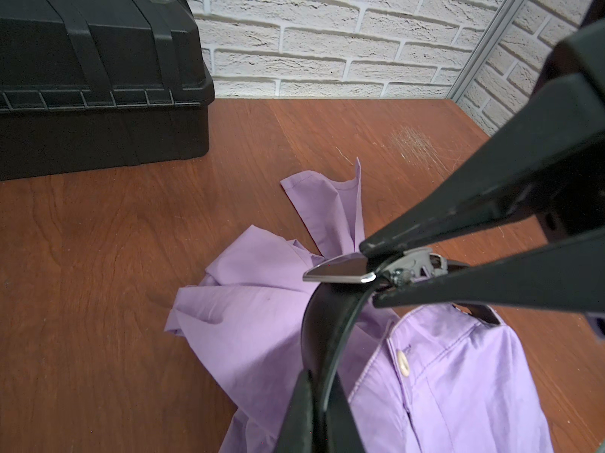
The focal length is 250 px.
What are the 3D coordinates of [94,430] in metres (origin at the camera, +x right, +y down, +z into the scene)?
(-0.177, 0.164, 0.227)

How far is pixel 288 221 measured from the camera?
0.388 meters

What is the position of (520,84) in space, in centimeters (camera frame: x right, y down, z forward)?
(58.3, -35.4, 64.8)

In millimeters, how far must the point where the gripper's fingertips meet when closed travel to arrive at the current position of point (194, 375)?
220

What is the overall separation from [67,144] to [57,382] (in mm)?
251

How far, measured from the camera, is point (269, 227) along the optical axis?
14.80 inches

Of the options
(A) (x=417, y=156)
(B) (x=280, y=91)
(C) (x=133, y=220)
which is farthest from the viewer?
(B) (x=280, y=91)

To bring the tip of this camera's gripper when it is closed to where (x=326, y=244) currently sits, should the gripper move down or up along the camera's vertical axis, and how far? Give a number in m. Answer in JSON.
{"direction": "up", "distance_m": 0.028}

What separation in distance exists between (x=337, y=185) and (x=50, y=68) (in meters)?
0.360

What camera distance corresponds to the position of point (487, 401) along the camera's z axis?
181 millimetres

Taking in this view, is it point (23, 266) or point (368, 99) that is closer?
point (23, 266)

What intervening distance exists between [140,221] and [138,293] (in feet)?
0.311

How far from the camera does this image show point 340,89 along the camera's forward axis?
66.6 centimetres

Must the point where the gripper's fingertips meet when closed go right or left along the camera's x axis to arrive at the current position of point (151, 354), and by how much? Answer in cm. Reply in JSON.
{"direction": "left", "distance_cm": 15.8}

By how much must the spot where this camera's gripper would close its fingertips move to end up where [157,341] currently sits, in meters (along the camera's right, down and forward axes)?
(-0.155, 0.059, 0.179)

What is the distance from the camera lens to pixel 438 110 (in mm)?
728

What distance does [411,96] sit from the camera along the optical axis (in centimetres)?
77.1

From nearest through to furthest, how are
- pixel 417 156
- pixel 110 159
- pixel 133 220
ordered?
pixel 133 220 → pixel 110 159 → pixel 417 156

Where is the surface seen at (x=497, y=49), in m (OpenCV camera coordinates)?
(0.552, -0.467, 0.692)

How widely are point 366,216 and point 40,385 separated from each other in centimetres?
41.4

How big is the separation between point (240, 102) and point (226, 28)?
11.6 cm

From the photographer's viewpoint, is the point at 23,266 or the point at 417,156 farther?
the point at 417,156

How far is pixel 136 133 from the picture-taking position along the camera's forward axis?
1.163 ft

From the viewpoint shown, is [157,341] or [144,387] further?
[157,341]

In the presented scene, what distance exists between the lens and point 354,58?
620mm

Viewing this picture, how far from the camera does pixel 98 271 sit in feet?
0.991

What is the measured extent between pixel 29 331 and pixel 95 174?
198 mm
